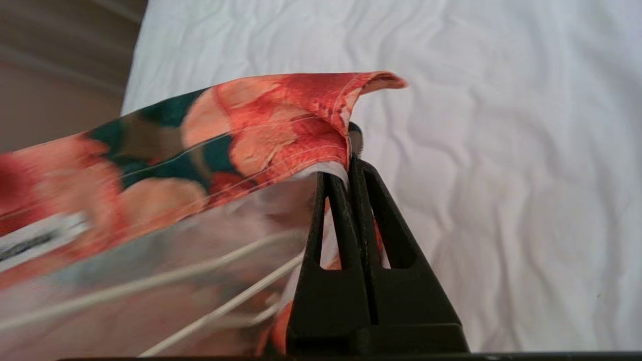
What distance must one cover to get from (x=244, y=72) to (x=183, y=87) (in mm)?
172

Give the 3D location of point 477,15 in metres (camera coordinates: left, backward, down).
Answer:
(-0.153, -0.314, -0.161)

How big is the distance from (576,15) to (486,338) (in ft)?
0.915

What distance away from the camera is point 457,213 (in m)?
0.299

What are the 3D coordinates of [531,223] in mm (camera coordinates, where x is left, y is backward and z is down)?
(-173, -264, 35)

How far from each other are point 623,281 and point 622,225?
0.131 feet

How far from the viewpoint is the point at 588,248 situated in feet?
0.788

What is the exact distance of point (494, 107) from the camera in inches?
11.62

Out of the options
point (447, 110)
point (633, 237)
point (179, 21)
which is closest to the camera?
point (633, 237)

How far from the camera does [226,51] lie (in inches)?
22.00

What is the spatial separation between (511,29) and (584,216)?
175mm

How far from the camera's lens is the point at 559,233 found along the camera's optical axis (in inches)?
9.92

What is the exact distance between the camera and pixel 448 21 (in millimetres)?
331

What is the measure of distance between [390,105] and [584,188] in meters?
0.189

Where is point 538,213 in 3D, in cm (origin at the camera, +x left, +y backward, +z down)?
(-17.7, -26.3, 2.7)

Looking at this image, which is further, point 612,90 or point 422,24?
point 422,24

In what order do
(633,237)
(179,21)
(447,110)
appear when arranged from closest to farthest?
(633,237)
(447,110)
(179,21)

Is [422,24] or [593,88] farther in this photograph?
[422,24]

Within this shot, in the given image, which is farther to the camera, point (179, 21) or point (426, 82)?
point (179, 21)

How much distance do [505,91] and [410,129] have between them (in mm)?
92

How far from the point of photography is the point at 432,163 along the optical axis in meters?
0.320

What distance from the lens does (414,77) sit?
346 millimetres

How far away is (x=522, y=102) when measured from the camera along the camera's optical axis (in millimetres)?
282
